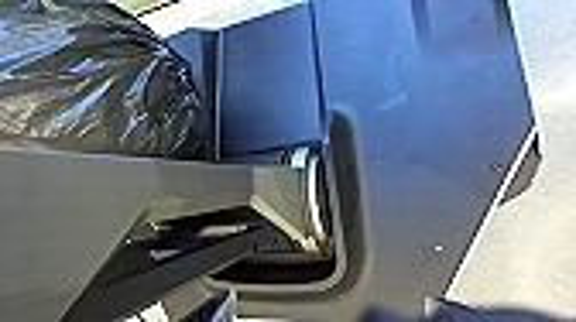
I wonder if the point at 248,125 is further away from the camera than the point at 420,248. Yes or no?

yes

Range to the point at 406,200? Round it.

0.36 meters

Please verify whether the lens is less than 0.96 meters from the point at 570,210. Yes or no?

yes

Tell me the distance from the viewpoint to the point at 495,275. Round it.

0.56 meters

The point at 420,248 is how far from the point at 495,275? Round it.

0.32 meters

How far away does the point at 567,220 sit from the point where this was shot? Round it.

0.53 meters

